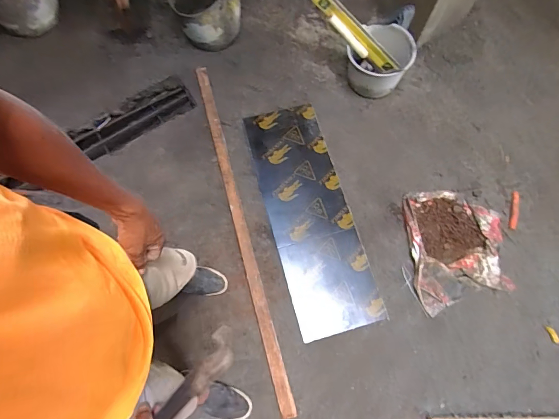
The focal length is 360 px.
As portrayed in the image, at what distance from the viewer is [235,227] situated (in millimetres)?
1345

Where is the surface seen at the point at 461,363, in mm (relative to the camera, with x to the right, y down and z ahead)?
(642, 544, 1259)

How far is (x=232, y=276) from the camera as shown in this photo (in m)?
1.35

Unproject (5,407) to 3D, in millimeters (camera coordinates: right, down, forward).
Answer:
(-170, 123, 224)

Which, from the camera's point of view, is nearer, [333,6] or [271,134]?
[333,6]

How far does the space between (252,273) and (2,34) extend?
4.834 ft

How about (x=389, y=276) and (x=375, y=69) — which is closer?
(x=389, y=276)

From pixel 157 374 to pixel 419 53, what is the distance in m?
1.69

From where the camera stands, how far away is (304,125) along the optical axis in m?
1.56

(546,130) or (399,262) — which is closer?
(399,262)

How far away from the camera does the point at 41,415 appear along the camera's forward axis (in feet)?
0.88

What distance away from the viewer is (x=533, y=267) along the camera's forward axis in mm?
1360

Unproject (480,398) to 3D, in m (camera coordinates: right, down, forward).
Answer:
(0.683, 0.642, 1.209)

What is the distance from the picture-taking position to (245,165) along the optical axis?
150.0 cm

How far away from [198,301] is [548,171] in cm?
149.9

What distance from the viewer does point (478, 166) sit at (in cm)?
150.7

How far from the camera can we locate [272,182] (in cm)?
146.4

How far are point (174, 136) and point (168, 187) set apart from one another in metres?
0.23

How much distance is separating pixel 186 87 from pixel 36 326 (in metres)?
1.56

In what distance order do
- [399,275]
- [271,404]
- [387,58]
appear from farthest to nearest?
1. [387,58]
2. [399,275]
3. [271,404]

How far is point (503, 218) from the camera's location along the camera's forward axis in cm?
141.8

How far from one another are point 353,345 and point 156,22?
5.428ft

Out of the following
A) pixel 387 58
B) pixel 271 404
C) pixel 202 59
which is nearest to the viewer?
pixel 271 404
